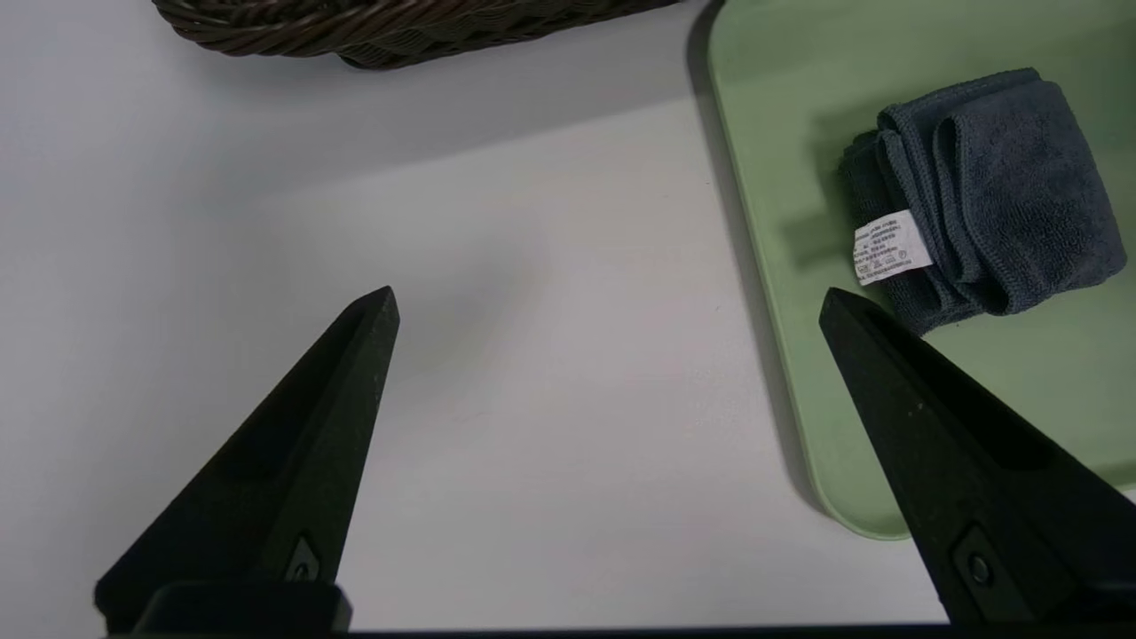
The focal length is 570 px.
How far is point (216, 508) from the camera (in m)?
0.07
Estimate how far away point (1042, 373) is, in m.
0.27
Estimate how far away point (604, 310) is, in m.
0.28
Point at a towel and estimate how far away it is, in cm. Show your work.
Position in the image: (994, 191)
Endpoints: (935, 92), (1009, 314)
Span in the image = √((1009 − 935)² + (314 − 92)²) = 234 px
Real span ≈ 9.7 cm
Distance = focal length × real span ÷ span in the image = 570 × 9.7 ÷ 234 = 23.6 cm
